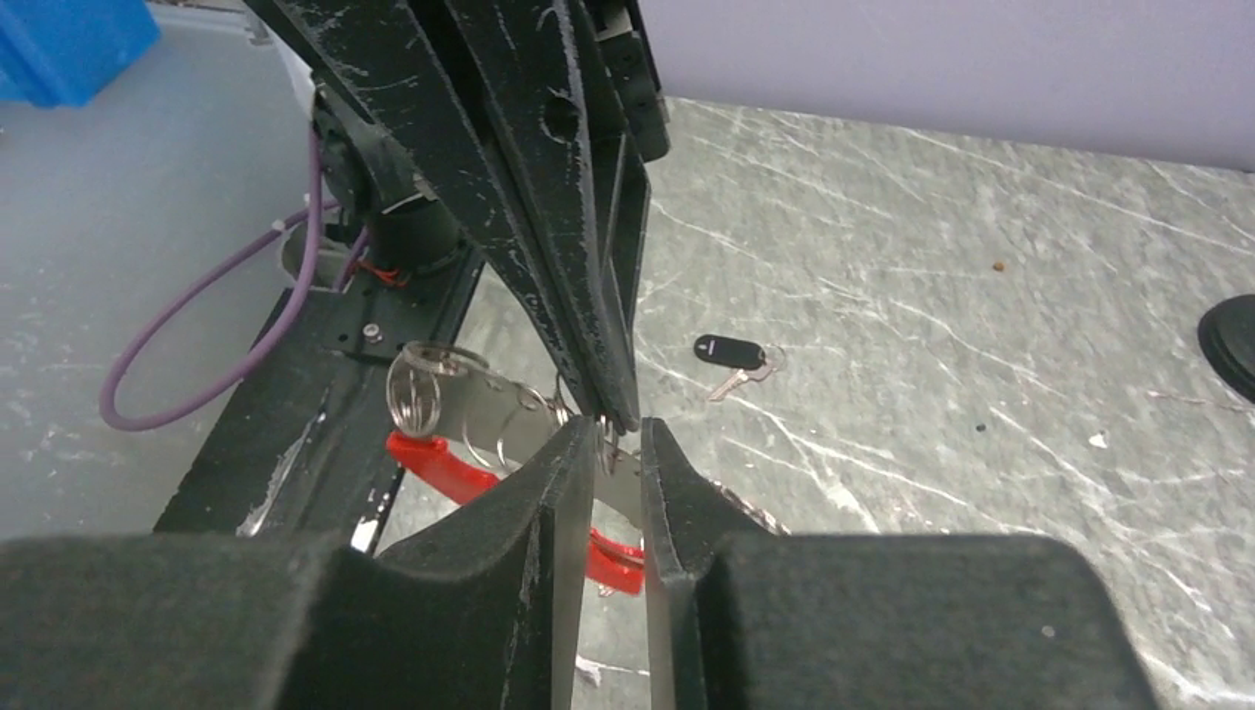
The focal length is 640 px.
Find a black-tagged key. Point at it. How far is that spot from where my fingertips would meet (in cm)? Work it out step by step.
Where the fingertips would meet: at (614, 432), depth ≈ 14.9 cm
Black-tagged key: at (734, 354), depth ≈ 44.3 cm
Ahead = object depth - fingertip depth = 44.3 - 14.9 = 29.4 cm
Right of the fingertips ≈ 7.1 cm
Down from the fingertips ≈ -1.7 cm
Total distance = √(ahead² + right² + down²) = √(29.4² + 7.1² + (-1.7)²) = 30.3 cm
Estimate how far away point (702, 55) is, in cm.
62.7
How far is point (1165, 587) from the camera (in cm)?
36.4
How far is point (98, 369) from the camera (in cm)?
40.8
